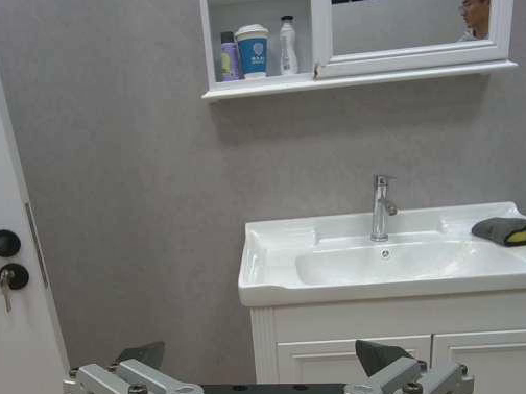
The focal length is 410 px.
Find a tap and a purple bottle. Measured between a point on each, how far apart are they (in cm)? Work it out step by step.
Tap: at (382, 206), depth ~ 117.6 cm
Purple bottle: at (232, 72), depth ~ 108.6 cm
Offset across the image ~ 55.2 cm
Depth offset = 117.6 - 108.6 = 9.0 cm
Distance = sqrt(offset across the image**2 + depth offset**2) = sqrt(55.2**2 + 9.0**2) = 55.9 cm
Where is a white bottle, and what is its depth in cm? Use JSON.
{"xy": [287, 34], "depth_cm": 107.6}
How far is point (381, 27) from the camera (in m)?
1.056
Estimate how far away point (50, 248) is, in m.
1.360
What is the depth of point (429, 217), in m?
1.240
